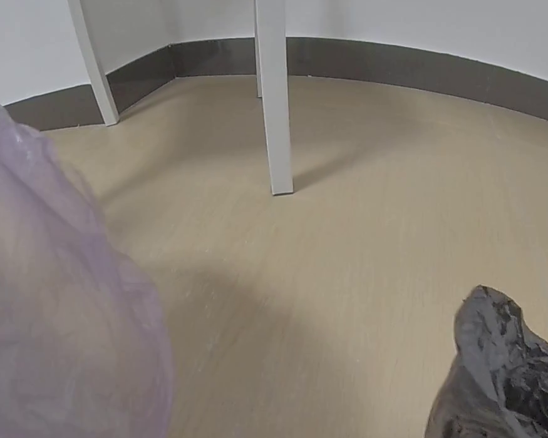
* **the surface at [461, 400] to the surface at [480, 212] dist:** 369 mm
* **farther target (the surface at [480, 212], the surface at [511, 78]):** the surface at [511, 78]
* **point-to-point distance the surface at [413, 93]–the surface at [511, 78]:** 237 mm
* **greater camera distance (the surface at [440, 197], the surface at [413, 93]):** the surface at [413, 93]
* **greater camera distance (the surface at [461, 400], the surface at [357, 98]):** the surface at [357, 98]
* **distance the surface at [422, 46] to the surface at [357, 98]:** 209 mm
